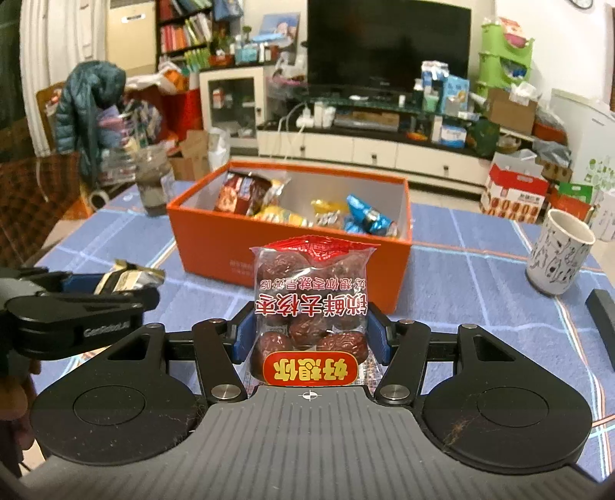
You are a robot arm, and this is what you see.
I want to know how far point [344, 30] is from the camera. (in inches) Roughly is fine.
55 in.

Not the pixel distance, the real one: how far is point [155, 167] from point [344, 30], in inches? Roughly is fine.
61 in.

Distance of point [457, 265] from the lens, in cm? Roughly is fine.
39 cm.

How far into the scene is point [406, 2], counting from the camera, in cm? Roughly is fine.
118 cm.

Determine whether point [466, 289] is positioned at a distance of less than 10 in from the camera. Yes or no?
No.

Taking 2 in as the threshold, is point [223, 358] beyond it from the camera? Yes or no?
Yes.

